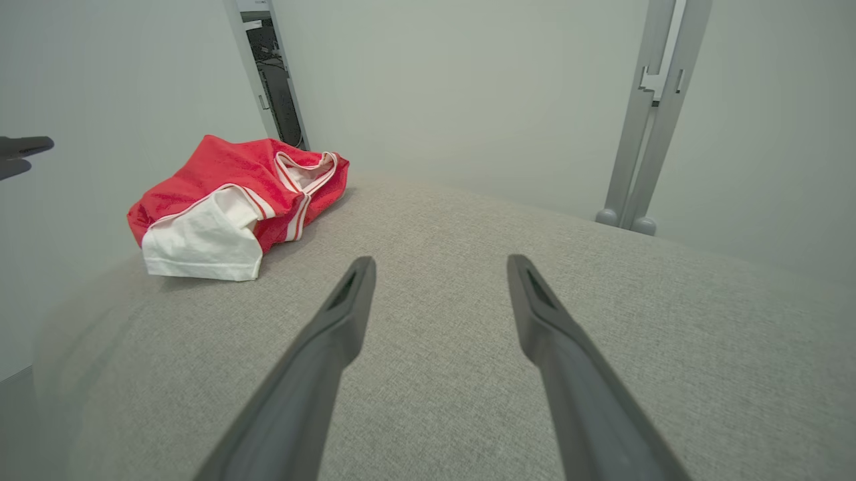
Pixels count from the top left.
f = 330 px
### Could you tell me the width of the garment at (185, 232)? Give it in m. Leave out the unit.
0.227

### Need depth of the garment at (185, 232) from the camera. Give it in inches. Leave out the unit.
12.8

